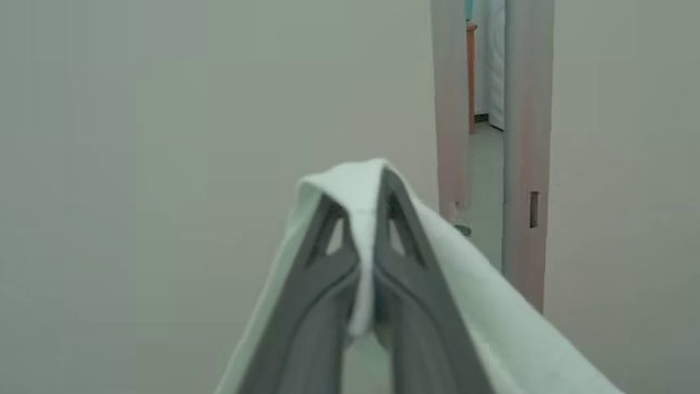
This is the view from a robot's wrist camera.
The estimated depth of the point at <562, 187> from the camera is 48.6 centimeters.
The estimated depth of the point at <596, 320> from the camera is 54.2 centimeters.
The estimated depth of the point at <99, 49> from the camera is 37.8 centimeters.
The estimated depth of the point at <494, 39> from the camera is 44.0 centimeters.
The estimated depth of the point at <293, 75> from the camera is 41.2 centimeters.
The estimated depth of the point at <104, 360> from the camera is 45.3 centimeters.
